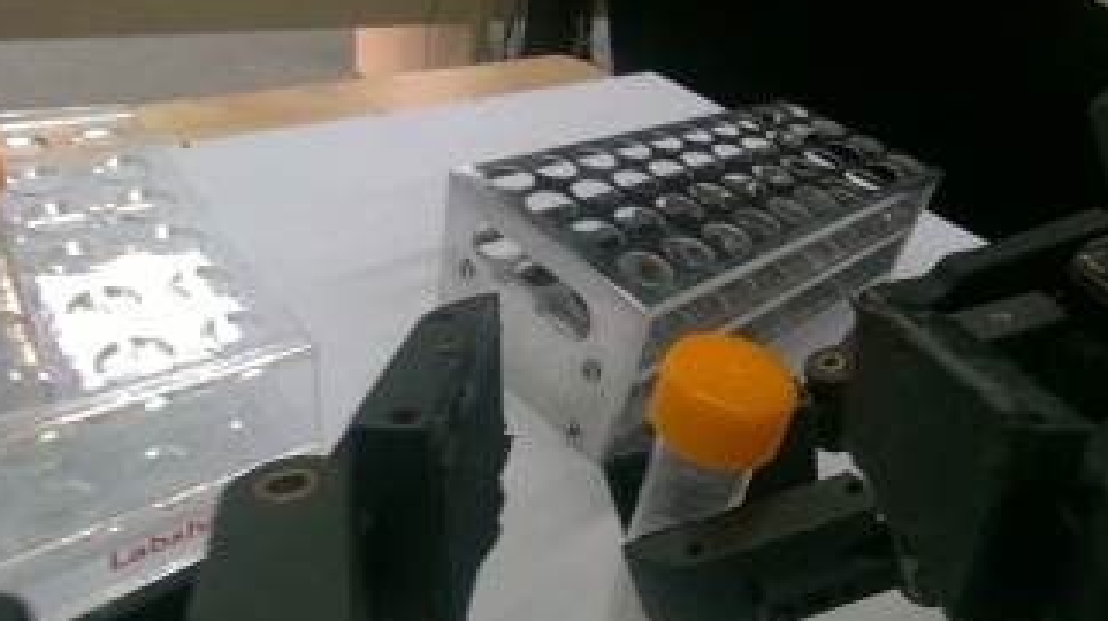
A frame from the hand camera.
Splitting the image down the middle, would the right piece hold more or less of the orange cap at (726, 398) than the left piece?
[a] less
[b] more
b
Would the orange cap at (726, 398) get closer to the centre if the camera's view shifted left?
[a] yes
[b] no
b
